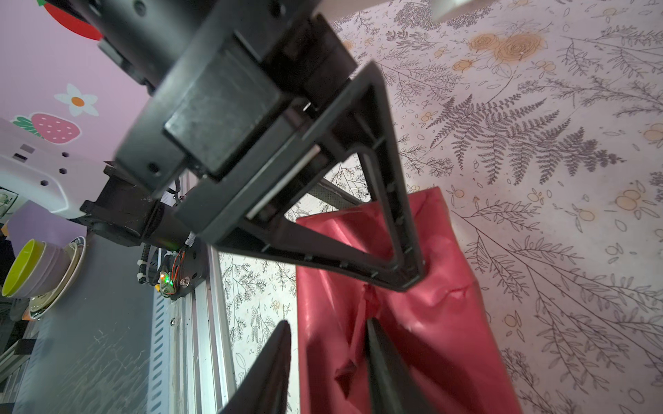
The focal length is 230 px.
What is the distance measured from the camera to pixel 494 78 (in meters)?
0.27

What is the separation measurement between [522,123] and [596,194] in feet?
0.28

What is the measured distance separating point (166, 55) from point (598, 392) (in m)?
0.27

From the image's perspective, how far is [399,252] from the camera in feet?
0.29

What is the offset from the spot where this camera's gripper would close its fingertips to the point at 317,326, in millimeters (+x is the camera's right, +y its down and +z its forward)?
(-4, 1, 8)

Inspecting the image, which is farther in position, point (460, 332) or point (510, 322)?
point (510, 322)

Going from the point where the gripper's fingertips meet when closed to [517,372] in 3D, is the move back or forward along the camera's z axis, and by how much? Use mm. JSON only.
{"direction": "forward", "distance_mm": 67}

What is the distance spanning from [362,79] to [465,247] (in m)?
0.20

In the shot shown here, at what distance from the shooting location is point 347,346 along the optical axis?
9.5cm

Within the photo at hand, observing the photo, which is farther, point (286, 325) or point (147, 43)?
point (286, 325)

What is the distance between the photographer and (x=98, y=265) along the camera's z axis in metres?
0.52

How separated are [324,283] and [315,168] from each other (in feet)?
0.20

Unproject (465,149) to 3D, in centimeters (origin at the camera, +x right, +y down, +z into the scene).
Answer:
(14.7, -5.2, 24.8)

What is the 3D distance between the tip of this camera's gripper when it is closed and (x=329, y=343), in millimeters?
7

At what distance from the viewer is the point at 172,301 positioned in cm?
34.5

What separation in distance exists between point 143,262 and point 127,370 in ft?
0.48

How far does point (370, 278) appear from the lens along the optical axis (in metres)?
0.09

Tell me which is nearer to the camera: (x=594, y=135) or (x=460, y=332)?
(x=460, y=332)

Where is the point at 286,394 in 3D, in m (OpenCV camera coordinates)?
(-0.016, 0.070, 0.090)

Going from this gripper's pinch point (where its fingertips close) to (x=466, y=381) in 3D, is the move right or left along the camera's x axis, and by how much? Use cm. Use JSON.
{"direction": "right", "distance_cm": 5.0}

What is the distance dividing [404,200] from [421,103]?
27.1cm

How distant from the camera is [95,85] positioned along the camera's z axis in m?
0.48

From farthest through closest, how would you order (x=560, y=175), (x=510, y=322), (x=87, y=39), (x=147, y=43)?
1. (x=87, y=39)
2. (x=560, y=175)
3. (x=510, y=322)
4. (x=147, y=43)

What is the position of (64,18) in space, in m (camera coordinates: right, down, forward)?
(-0.463, -0.301, 0.407)

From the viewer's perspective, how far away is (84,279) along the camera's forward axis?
1.722 feet

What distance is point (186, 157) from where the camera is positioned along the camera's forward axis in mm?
59

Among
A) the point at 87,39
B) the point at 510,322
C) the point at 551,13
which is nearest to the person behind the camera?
the point at 510,322
